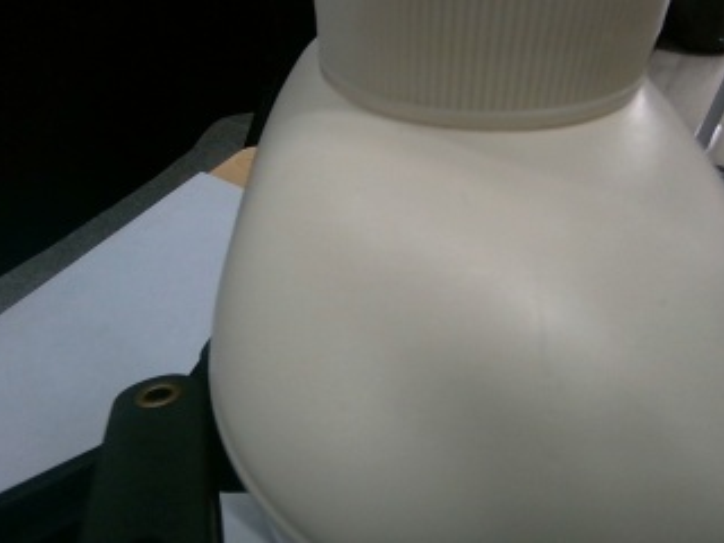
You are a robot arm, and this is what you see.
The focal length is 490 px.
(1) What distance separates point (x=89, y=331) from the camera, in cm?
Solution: Approx. 39.5 centimetres.
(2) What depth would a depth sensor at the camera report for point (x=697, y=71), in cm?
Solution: Approx. 175.6 centimetres.
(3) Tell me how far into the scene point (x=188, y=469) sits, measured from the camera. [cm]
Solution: Approx. 6.6 centimetres.
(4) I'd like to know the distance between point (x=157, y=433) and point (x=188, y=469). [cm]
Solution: Approx. 1.0 centimetres.
